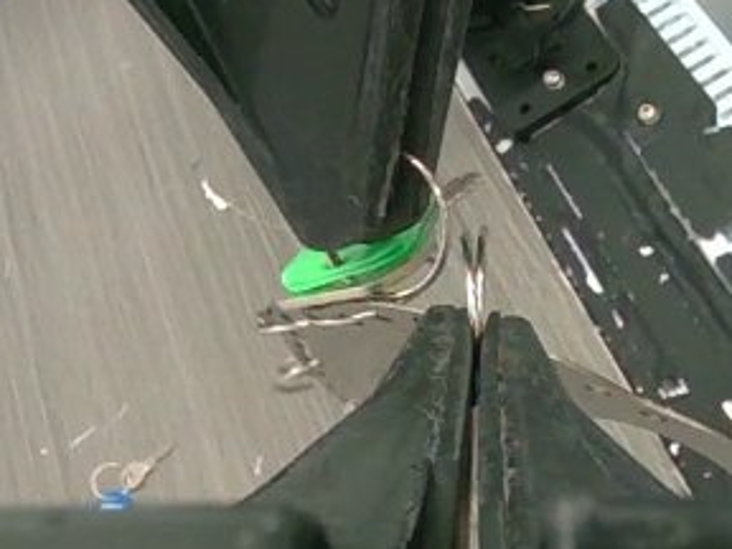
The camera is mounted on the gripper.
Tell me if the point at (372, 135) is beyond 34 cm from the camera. no
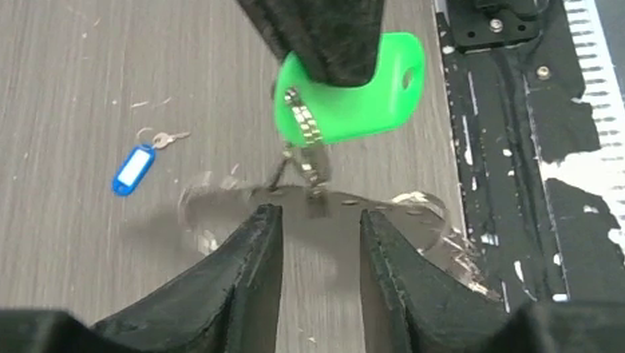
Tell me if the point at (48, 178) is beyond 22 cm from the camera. yes
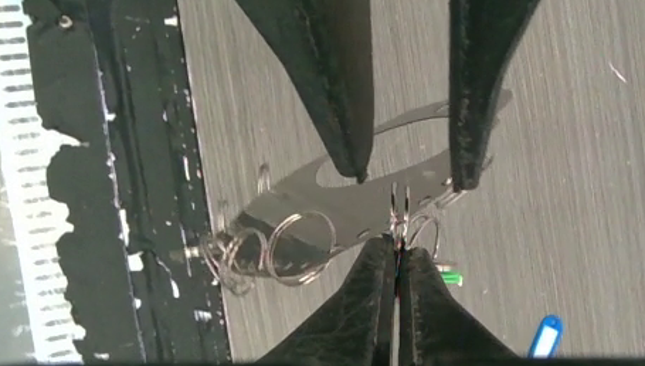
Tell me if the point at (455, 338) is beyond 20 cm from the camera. no
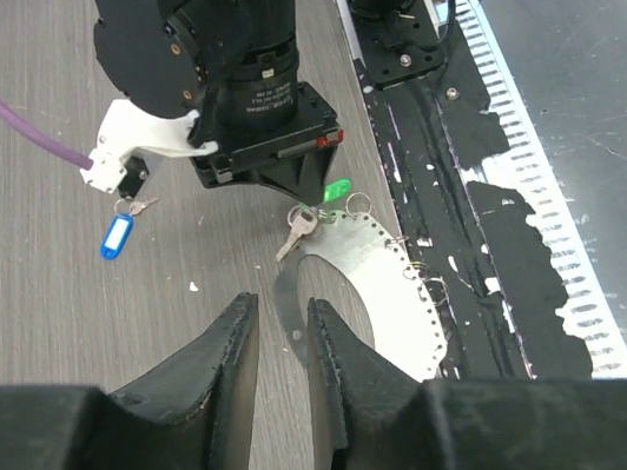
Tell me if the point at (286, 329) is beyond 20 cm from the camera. yes
